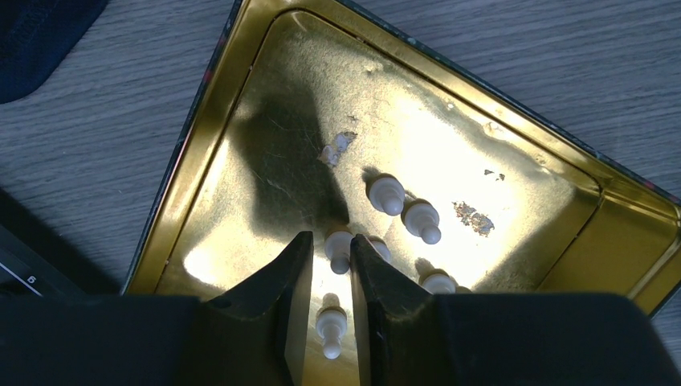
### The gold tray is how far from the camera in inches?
6.5 inches

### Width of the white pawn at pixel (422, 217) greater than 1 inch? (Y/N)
N

